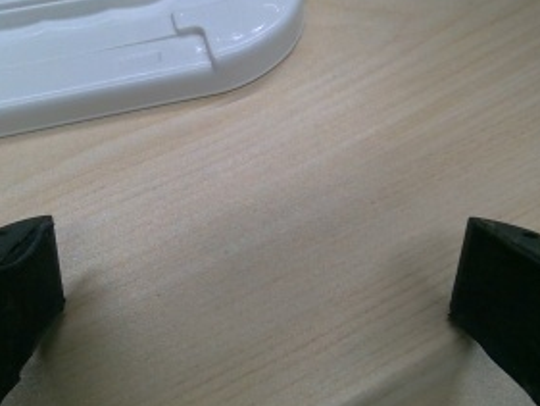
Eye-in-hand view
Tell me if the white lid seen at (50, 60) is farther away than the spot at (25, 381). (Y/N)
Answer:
Y
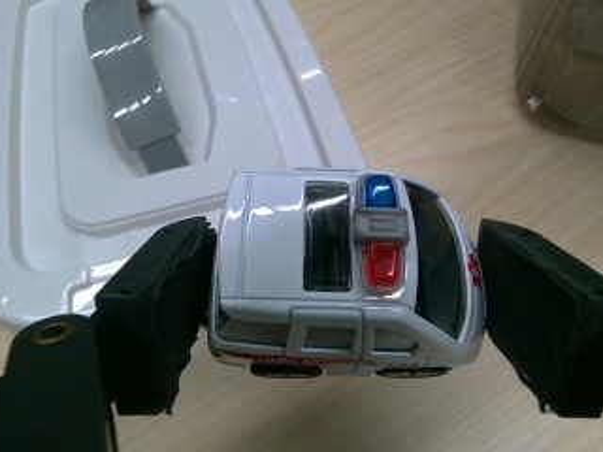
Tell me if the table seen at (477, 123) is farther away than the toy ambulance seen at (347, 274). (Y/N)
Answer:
Y
